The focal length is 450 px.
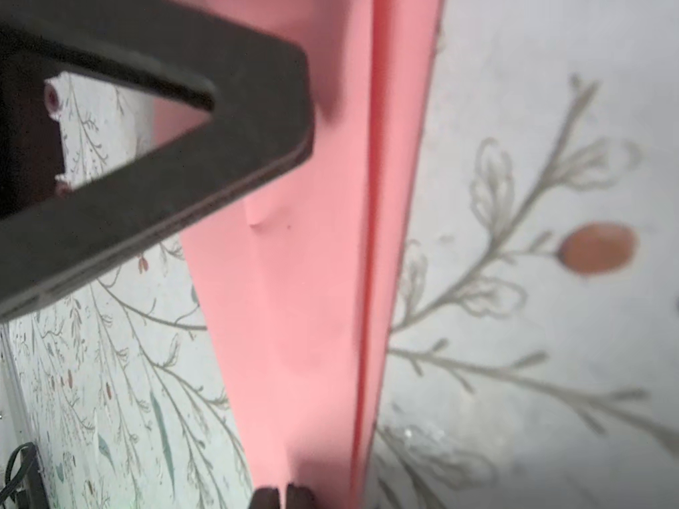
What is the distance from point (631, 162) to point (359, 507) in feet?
0.228

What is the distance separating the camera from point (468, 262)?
0.067 meters

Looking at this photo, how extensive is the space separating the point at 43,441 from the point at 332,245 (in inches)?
14.80

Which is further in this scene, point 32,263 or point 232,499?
point 232,499

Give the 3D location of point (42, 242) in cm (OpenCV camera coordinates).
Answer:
(-4.3, -0.2, 6.0)

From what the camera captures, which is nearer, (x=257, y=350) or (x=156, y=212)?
(x=156, y=212)

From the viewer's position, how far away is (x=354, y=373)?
3.25 inches

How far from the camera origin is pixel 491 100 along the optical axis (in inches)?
2.50

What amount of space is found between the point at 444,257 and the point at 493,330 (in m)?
0.012

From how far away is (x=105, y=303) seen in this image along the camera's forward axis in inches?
7.62

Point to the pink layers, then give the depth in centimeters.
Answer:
(314,284), 8.9 centimeters

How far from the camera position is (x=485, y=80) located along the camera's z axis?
6.4 cm

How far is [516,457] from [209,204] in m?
0.059

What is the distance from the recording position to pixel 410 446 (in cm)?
7.6

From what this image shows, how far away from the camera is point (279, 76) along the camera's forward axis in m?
0.070

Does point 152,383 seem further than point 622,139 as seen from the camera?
Yes

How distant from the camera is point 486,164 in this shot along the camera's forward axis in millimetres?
65

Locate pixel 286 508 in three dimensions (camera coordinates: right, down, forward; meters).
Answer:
(-0.011, 0.046, 0.085)
